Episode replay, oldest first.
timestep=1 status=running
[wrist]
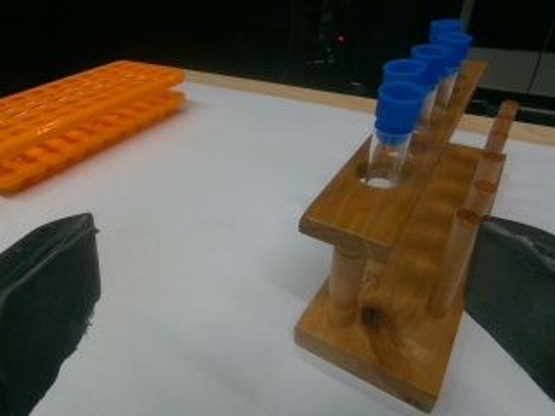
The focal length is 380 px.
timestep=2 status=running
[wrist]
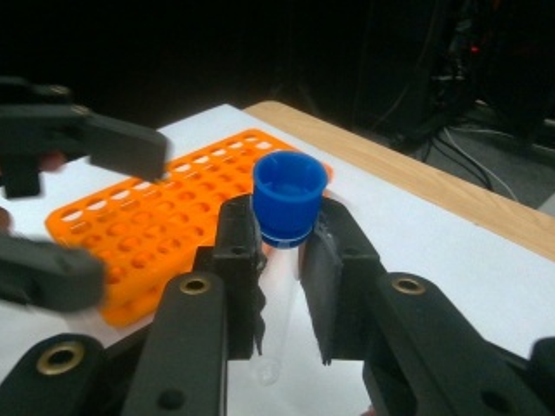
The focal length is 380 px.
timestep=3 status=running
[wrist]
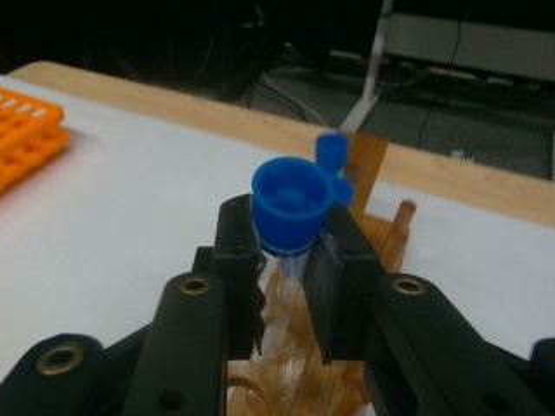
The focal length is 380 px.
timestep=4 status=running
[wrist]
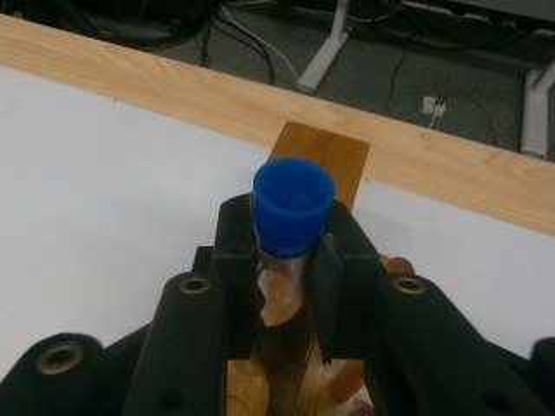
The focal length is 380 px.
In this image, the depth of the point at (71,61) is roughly 13.7 inches.
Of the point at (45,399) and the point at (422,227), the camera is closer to the point at (45,399).
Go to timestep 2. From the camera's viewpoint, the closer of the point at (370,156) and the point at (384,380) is the point at (384,380).
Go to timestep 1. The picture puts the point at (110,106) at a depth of 14.3 inches.
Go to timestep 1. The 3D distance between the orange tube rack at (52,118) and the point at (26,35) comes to 38.3 inches.
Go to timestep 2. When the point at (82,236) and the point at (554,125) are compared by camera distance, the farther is the point at (554,125).
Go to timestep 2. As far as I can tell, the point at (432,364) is 2.1 inches from the camera.
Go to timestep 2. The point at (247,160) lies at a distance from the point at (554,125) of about 78.4 inches.
